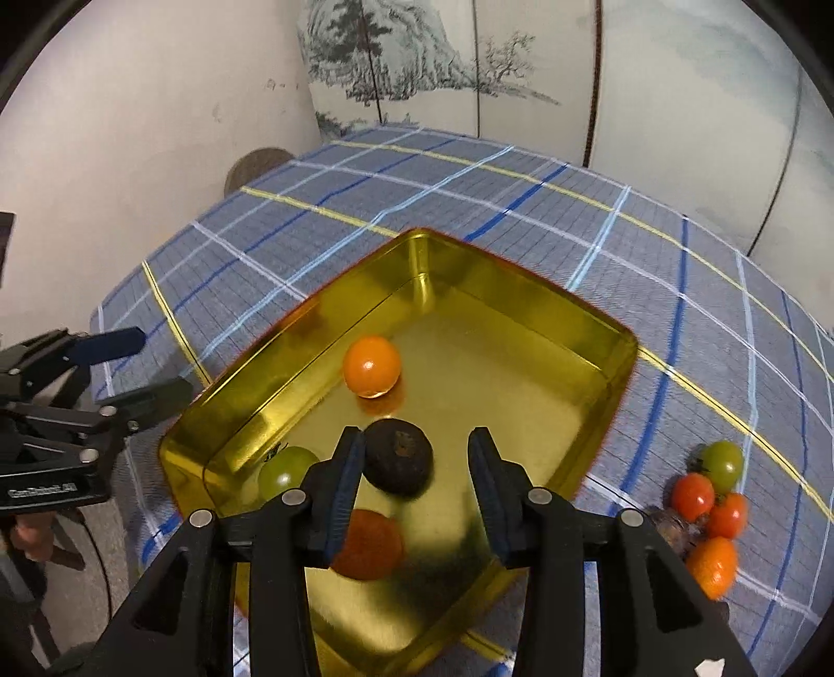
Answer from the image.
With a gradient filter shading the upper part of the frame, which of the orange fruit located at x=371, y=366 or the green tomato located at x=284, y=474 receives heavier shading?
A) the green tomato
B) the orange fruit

B

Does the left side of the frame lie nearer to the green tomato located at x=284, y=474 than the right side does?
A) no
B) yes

B

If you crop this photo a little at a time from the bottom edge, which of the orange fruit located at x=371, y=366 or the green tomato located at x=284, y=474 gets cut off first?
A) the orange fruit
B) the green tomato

B

